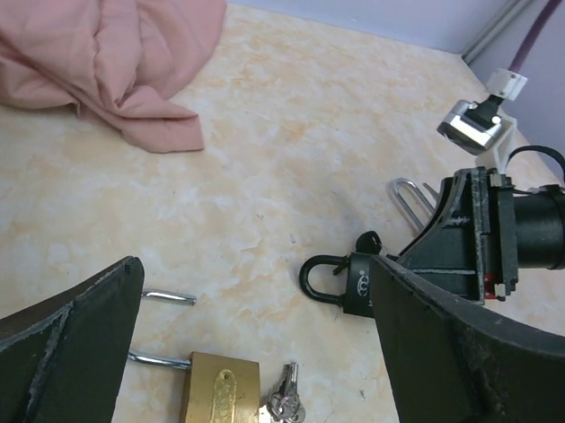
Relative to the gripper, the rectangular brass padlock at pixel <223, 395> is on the left.
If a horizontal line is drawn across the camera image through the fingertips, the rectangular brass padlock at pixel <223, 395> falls below it.
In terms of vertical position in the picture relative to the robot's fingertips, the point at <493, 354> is further down.
